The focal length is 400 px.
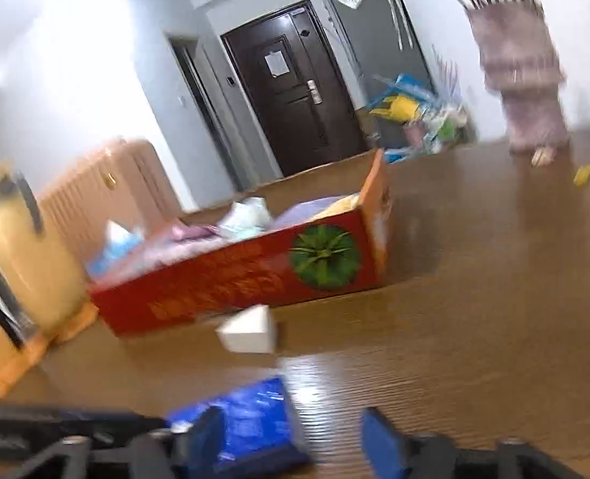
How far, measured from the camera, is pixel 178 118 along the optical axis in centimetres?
316.7

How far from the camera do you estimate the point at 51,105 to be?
9.378 ft

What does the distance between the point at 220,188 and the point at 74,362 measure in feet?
10.518

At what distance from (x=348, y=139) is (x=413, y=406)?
479.5 centimetres

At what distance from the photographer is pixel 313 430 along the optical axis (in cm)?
20.0

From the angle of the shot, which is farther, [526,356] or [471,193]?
[471,193]

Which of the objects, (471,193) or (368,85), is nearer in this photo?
(471,193)

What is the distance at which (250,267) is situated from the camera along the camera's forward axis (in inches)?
13.38

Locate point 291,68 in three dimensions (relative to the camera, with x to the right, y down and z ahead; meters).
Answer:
(-0.037, -2.098, 4.570)

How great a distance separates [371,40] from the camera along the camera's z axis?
2752mm

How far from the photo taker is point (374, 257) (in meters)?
0.309

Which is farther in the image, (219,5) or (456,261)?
(219,5)

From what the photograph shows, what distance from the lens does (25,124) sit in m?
2.964

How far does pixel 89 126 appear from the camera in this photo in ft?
9.445

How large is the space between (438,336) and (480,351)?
0.032 m

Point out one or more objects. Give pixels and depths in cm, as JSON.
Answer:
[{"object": "yellow plush", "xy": [23, 255], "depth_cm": 59.2}]

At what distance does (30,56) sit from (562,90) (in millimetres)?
3742

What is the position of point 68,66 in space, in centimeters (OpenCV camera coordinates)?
(-180.6, -152.6, 270.9)
